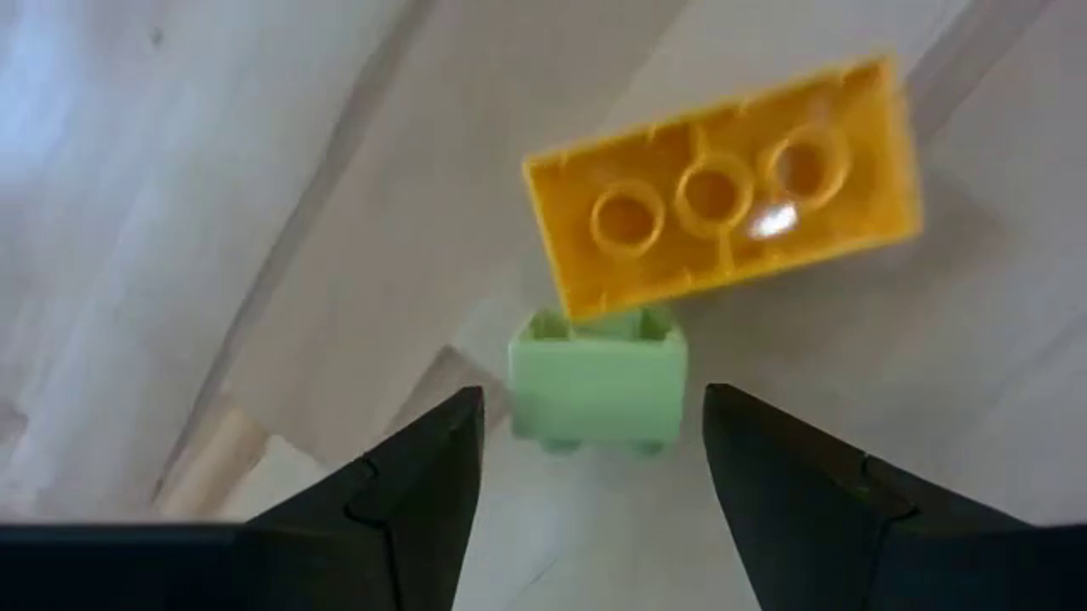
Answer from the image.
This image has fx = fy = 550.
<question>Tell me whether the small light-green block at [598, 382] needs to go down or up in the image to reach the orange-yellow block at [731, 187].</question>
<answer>up</answer>
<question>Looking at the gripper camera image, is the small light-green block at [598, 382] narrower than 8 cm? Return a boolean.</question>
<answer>True</answer>
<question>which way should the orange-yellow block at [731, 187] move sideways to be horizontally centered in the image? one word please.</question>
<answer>left</answer>
